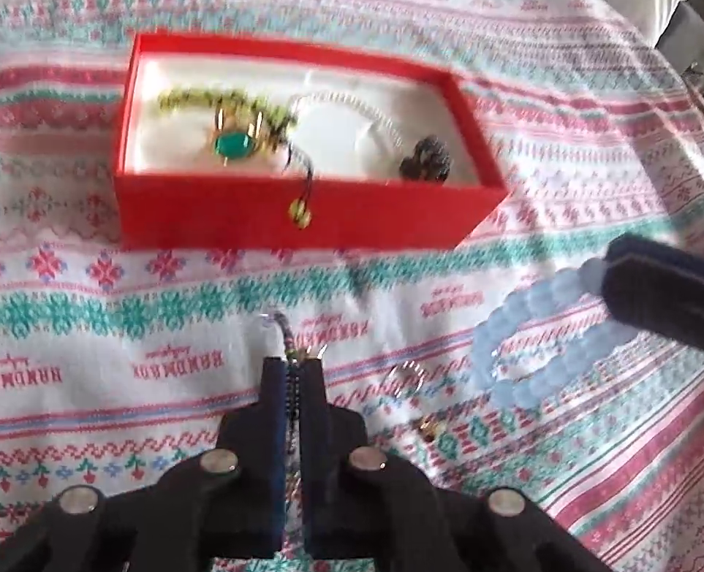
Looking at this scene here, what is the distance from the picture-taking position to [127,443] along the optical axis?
147mm

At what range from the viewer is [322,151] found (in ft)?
0.67

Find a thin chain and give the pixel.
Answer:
(287,336)

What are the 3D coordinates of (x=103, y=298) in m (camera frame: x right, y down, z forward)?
(-0.105, 0.006, 0.170)

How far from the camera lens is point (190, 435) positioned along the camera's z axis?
16.3 cm

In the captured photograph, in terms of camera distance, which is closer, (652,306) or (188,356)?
(652,306)

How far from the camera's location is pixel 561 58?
0.43 m

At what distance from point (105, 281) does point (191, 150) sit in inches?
2.72

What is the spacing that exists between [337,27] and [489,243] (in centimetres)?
19.2

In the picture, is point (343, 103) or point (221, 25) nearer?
point (343, 103)

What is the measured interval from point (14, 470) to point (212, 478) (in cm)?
11.8

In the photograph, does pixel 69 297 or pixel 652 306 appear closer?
pixel 652 306

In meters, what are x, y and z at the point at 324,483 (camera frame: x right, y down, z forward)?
(-0.004, 0.036, 0.076)

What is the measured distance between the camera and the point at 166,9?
0.23 meters

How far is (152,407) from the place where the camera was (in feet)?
0.52

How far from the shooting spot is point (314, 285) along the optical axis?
21.0 cm

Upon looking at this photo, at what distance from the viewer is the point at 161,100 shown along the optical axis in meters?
0.17

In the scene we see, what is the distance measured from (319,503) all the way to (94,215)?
0.17 metres

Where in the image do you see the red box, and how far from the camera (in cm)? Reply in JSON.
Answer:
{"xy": [309, 216], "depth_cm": 18.9}
